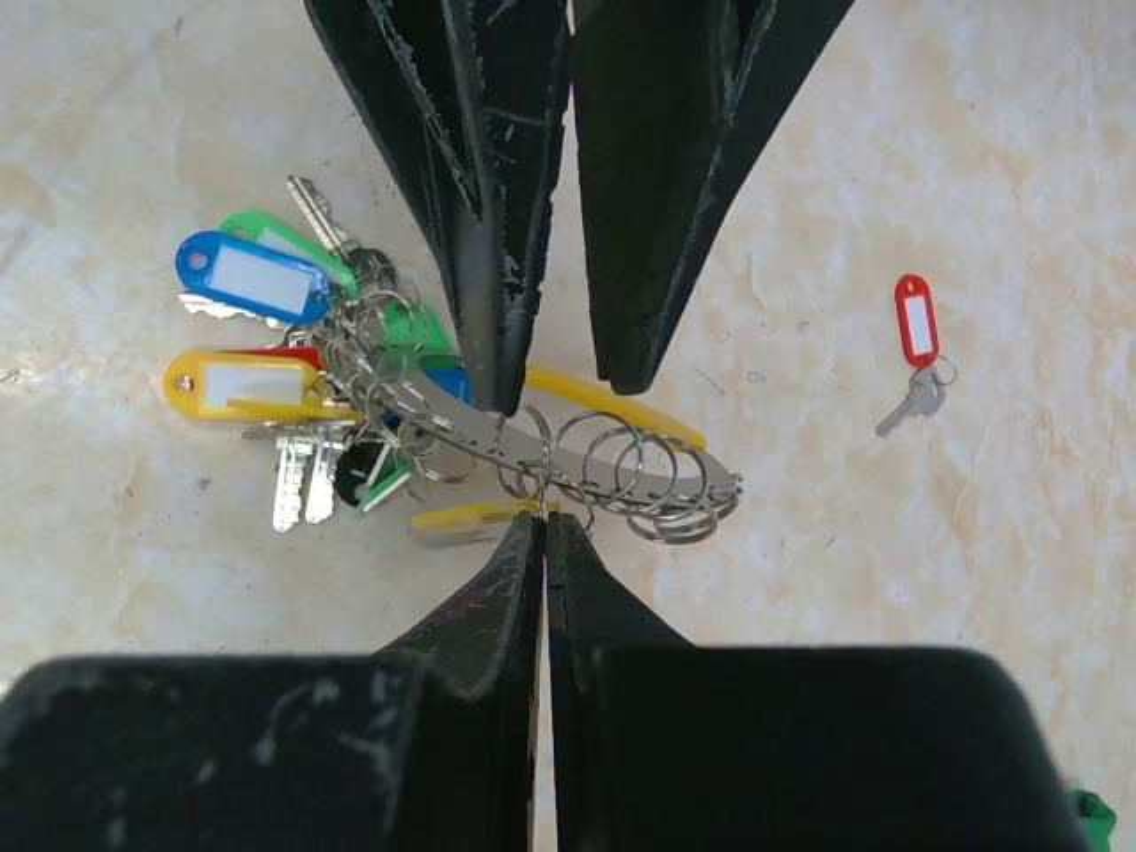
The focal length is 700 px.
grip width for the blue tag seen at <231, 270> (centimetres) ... 2.1
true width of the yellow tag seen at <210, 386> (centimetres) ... 2.2
